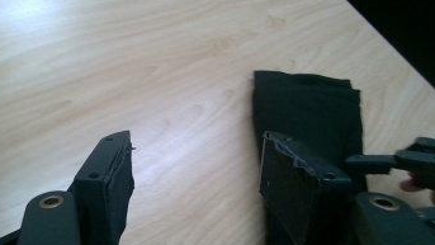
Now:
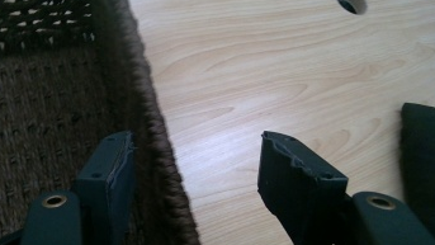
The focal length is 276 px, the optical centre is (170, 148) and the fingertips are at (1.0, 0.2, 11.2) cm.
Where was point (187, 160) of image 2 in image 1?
[10, 164]
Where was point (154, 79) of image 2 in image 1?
out of view
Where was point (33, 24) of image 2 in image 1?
out of view
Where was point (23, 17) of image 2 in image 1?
out of view
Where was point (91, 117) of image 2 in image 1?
out of view
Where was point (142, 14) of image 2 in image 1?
out of view
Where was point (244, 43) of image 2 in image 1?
[84, 34]
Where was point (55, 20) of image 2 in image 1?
out of view
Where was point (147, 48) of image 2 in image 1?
out of view
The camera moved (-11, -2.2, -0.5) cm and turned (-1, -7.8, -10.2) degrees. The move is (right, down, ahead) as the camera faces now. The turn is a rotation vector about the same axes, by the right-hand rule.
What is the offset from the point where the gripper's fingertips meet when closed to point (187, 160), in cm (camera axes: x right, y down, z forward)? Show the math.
Match in image 1: (10, 164)
Lens distortion: small
Corrected for the turn = (10, 164) rotated by (1, 7.8, 10.2) degrees = (57, 135)
Parallax in x = 57 - 187 = -130 px
Pixels from centre = 57 - 170 = -113 px
Depth = (focal length * move right - pixels from centre * move ahead) / parallax = (276 * (-11) - (-113) * (-0.5)) / (-130) = (-3036 - 56.5) / (-130) = -3092.5 / (-130) = 23.8 cm
Right of the camera = (x - centre x) * depth / focal length = (187 - 170) * 23.8 / 276 = 1.5 cm
Down from the camera = (y - centre y) * depth / focal length = (160 - 148) * 23.8 / 276 = 1.0 cm
Offset = (right, down, depth) - fingertips = (1.5, 1.0, 23.8) - (1.0, 0.2, 11.2) = (0.5, 0.8, 12.6) cm
Would the fingertips close on that exact spot? no
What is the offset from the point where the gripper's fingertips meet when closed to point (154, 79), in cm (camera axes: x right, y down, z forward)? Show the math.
Match in image 1: out of view, so can't triangulate
Depth by eye: about 26.4 cm
Right of the camera = (x - centre x) * depth / focal length = (154 - 170) * 26.4 / 276 = -1.5 cm
Down from the camera = (y - centre y) * depth / focal length = (79 - 148) * 26.4 / 276 = -6.6 cm
Offset = (right, down, depth) - fingertips = (-1.5, -6.6, 26.4) - (1.0, 0.2, 11.2) = (-2.5, -6.8, 15.2) cm
Would the fingertips close on that exact spot? no
